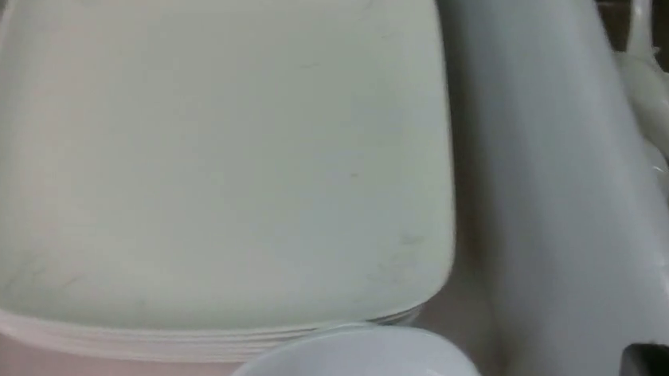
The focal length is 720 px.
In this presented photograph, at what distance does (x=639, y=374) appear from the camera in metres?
0.099

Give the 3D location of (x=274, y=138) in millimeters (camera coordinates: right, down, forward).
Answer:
(-32, -27, 398)

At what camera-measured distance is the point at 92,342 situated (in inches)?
12.95

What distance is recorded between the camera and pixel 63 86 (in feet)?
1.275

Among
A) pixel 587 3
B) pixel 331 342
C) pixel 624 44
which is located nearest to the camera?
pixel 331 342

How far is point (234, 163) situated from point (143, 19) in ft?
0.330

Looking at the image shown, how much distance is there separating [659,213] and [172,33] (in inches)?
10.84

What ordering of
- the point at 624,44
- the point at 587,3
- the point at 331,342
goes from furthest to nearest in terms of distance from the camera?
the point at 624,44
the point at 587,3
the point at 331,342

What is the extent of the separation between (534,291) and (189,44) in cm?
23.6

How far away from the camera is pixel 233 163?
386mm

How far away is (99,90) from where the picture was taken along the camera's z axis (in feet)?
1.291

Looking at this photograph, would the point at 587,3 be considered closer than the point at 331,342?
No

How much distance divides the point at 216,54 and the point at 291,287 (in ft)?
0.481

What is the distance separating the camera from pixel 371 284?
1.153 feet

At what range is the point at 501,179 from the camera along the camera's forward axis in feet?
1.349

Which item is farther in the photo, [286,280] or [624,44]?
[624,44]

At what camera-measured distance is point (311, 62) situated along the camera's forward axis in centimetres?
42.5

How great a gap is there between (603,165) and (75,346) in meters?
0.254

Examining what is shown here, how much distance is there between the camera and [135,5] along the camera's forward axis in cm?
41.6

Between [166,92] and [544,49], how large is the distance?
0.203 metres

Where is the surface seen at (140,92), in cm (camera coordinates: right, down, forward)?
(-10.2, -5.1, 39.9)

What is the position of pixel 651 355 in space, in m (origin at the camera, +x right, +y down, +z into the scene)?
(0.048, 0.025, 0.105)

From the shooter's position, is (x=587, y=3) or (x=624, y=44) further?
(x=624, y=44)
